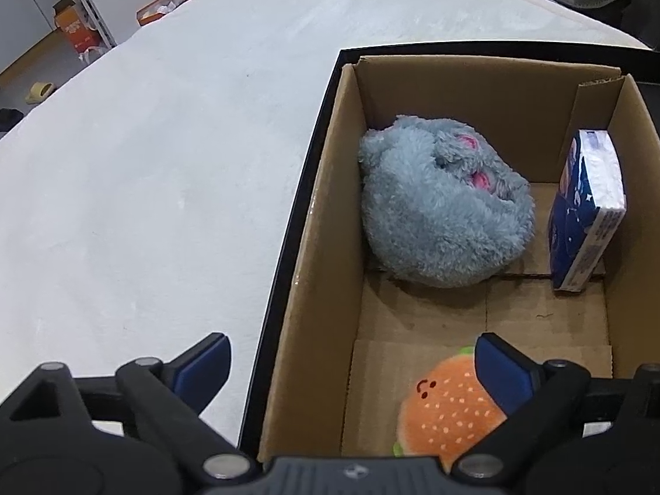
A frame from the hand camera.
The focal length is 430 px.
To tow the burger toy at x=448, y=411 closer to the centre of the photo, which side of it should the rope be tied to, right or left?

Left

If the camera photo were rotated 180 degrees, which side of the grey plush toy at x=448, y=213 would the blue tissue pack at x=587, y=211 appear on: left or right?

Left

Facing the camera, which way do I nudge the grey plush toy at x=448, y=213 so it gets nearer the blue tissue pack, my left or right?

Left

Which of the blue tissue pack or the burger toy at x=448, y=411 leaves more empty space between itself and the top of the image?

The burger toy

